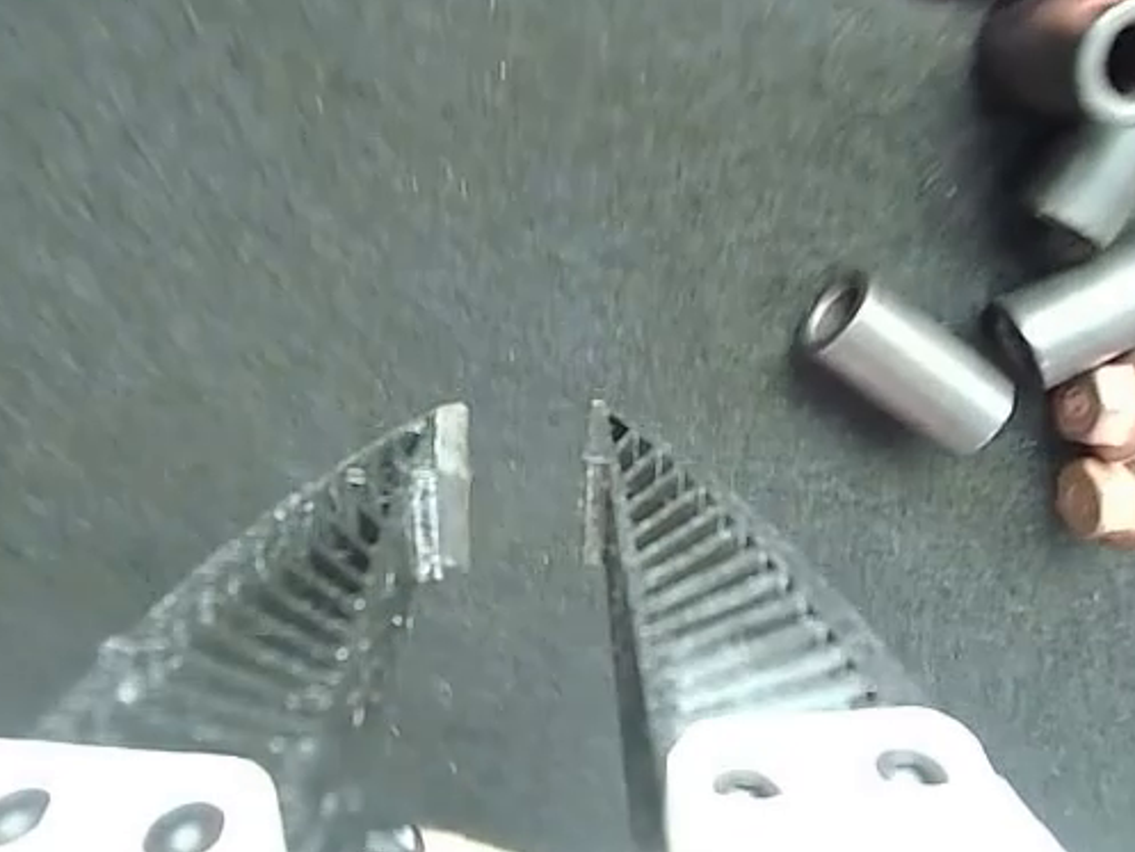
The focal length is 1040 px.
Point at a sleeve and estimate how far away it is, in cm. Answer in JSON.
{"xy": [907, 364], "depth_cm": 16.4}
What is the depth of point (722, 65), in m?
0.16
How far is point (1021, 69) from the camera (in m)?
0.15
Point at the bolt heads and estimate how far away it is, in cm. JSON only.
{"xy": [1113, 501], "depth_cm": 17.4}
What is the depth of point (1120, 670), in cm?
19.1
